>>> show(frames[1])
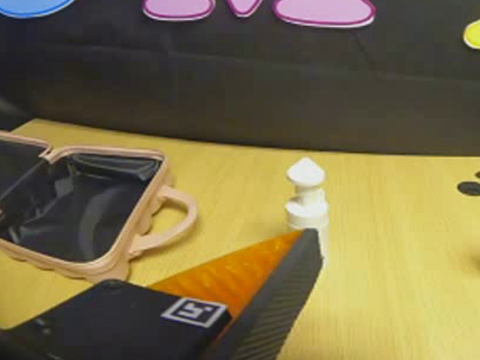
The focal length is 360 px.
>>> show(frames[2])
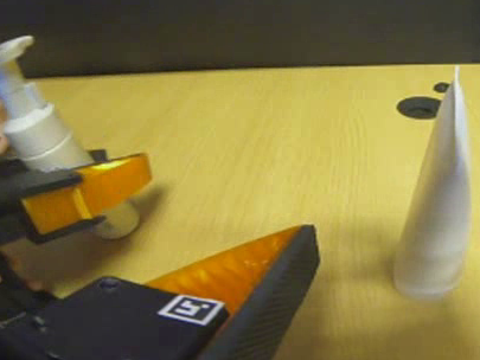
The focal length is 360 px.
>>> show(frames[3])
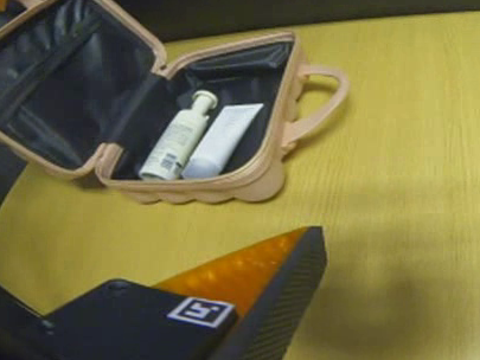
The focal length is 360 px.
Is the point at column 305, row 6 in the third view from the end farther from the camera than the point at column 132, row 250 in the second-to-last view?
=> yes
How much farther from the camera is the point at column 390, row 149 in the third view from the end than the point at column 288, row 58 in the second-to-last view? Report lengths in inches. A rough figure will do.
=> 6
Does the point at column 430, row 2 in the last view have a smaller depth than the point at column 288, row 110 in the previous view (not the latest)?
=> no
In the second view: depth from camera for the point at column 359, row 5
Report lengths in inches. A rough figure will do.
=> 15
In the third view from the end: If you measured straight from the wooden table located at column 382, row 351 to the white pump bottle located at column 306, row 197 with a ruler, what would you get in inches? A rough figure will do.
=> 8
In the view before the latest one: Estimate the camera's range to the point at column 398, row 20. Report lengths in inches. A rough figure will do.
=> 15
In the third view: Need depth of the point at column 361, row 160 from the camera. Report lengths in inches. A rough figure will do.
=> 14
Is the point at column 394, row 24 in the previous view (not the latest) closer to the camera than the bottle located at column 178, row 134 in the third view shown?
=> yes
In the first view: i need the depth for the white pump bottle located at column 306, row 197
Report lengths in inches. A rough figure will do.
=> 14
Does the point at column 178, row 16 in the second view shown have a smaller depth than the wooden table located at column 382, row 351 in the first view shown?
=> no
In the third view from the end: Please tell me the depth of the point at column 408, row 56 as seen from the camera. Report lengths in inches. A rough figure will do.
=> 19
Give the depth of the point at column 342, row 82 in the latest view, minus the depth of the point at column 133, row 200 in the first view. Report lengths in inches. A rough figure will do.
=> -7
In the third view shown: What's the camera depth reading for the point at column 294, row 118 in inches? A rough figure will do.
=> 16
